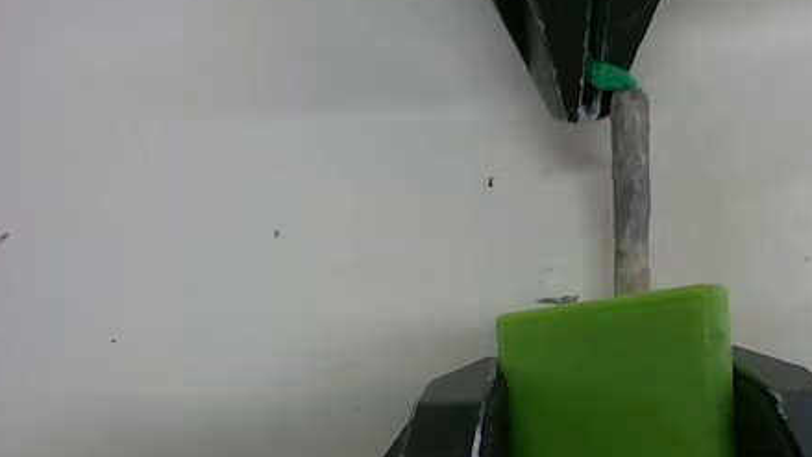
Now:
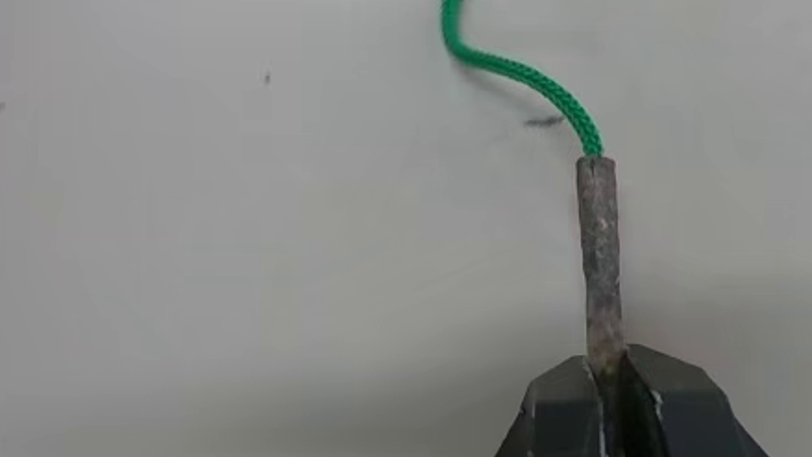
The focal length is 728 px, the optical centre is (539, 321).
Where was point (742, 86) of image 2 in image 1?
[745, 280]
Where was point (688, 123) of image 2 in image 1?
hidden
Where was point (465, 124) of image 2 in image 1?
[476, 296]
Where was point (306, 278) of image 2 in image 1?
[303, 440]
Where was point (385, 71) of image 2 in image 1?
[399, 233]
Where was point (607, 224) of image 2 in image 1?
moved
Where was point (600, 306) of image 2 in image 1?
moved
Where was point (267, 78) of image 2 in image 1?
[276, 229]
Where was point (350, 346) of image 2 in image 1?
out of view
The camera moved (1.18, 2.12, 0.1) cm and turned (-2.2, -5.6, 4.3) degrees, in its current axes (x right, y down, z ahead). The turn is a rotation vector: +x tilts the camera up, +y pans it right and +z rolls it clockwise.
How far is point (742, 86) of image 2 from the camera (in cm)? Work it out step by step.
Same point in image 1: (745, 280)
Lens distortion: small
With the camera's turn undone = (745, 280) rotated by (2.2, 5.6, -4.3) degrees = (820, 231)
Disparity in y = 231 − 86 = 145 px
Pixels from centre = 231 − 321 = -90 px
Depth = (focal length × move down − pixels from centre × move ahead) ÷ disparity = (728 × 2.12 − (-90) × 0.1) ÷ 145 = (1543.36 − (-9)) ÷ 145 = 1552.36 ÷ 145 = 10.7 cm
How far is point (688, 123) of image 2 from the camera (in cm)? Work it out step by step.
Same point in image 1: hidden, so can't triangulate
Estimated depth ≈ 10.5 cm
